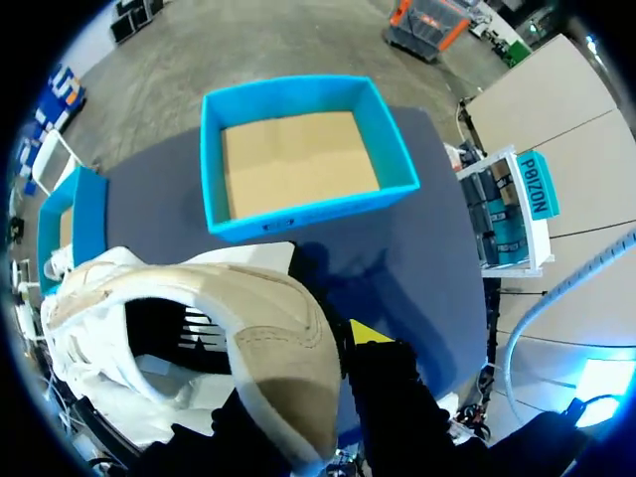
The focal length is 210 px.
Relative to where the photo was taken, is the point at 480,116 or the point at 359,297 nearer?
the point at 359,297

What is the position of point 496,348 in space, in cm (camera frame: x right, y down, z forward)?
(162.8, 102.9, 139.5)

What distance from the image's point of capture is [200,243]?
38.8cm

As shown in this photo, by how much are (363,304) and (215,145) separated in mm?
474

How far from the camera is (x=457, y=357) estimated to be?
509 mm

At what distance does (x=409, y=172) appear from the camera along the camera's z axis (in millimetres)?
369

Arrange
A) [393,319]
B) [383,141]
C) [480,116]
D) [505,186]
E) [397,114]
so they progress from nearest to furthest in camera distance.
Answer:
[383,141], [393,319], [397,114], [505,186], [480,116]

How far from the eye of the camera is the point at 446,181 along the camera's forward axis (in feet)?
1.84

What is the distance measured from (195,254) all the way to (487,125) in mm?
2657

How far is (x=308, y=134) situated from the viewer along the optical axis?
0.47 m

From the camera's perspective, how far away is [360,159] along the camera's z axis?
1.606ft

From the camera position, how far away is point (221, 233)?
284mm

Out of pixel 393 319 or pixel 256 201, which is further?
pixel 393 319

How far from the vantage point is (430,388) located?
1.566 ft

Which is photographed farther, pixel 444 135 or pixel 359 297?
pixel 444 135

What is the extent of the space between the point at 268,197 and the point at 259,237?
0.09 meters

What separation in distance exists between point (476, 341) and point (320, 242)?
24.68 inches

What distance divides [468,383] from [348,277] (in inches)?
80.93

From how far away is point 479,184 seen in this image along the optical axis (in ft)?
3.83

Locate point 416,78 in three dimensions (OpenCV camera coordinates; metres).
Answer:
(0.995, -1.948, 1.718)

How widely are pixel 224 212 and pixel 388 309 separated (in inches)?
16.43

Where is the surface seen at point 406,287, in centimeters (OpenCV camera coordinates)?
(18.5, 10.7, 48.6)

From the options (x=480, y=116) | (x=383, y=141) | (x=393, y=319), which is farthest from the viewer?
(x=480, y=116)
